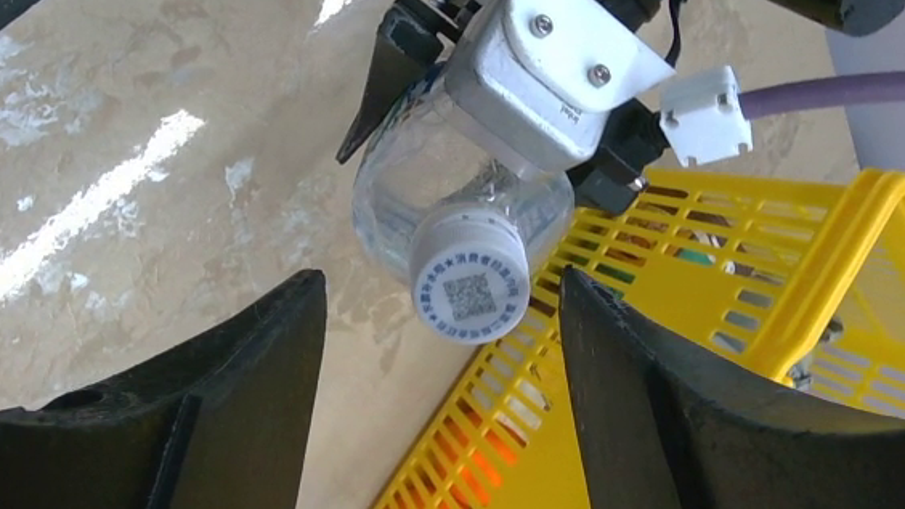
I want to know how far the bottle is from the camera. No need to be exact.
It's about 166 mm away.

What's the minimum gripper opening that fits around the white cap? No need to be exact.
About 29 mm, judging by the image.

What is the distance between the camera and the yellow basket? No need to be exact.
Estimated at 339 mm.

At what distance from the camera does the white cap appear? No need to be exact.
155 mm or so.

